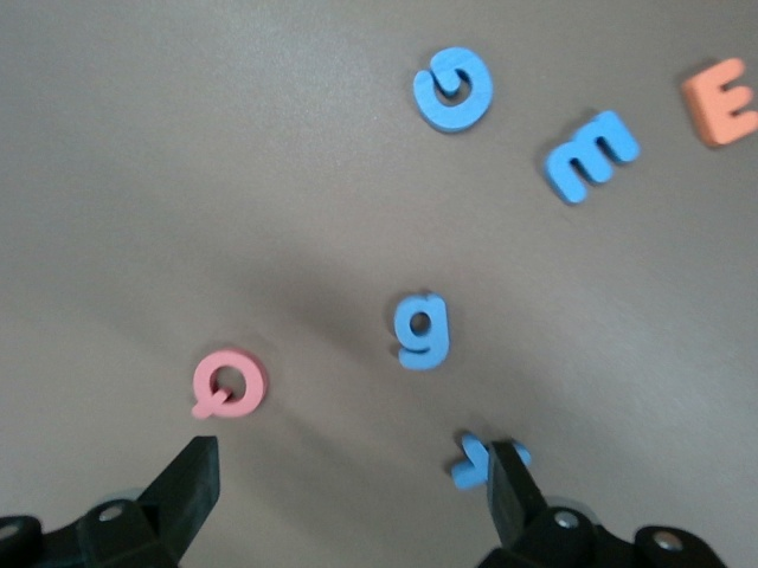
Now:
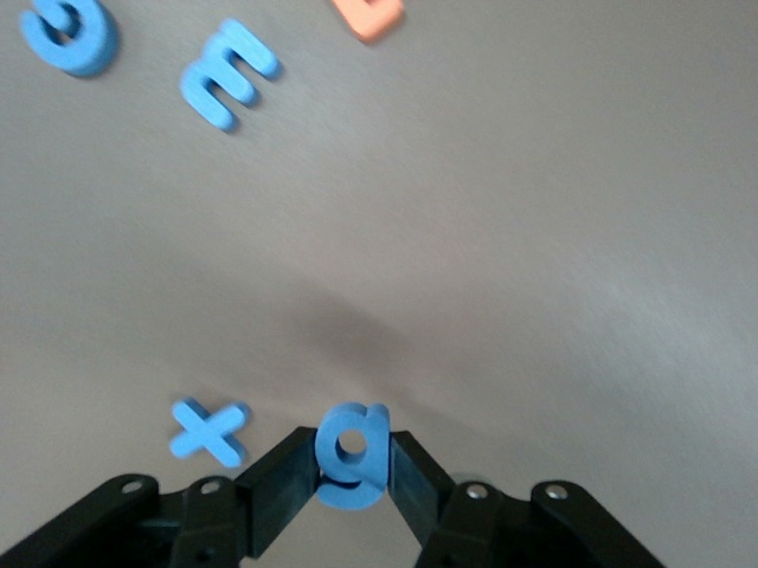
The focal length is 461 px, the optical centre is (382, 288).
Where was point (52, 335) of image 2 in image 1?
[356, 365]
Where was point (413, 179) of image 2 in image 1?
[721, 271]
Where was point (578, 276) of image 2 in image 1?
out of view
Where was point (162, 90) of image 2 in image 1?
[518, 158]
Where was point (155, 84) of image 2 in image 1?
[513, 151]
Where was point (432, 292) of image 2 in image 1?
[713, 370]
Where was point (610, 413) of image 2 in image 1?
out of view
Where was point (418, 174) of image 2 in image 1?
[726, 267]
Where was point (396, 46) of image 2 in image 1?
[735, 154]
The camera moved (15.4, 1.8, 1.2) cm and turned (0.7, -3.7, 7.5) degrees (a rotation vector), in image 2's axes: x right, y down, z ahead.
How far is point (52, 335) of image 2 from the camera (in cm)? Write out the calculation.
Same point in image 1: (356, 365)
Lens distortion: small
With the camera's turn undone = (356, 365) rotated by (-0.7, 3.7, -7.5) degrees = (396, 372)
Parallax in x = 396 - 52 = 344 px
Pixels from centre = 396 - 382 = 14 px
Depth = (focal length · move right - pixels from centre · move ahead) / parallax = (461 · 15.4 - 14 · 1.2) / 344 = (7099.4 - 16.8) / 344 = 7082.6 / 344 = 20.6 cm
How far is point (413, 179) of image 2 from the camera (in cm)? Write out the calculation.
Same point in image 1: (721, 271)
Lens distortion: small
With the camera's turn undone = (721, 271) rotated by (-0.7, 3.7, -7.5) degrees = (764, 228)
Parallax in x = 764 - 413 = 351 px
Pixels from centre = 764 - 382 = 382 px
Depth = (focal length · move right - pixels from centre · move ahead) / parallax = (461 · 15.4 - 382 · 1.2) / 351 = (7099.4 - 458.4) / 351 = 6641 / 351 = 18.9 cm
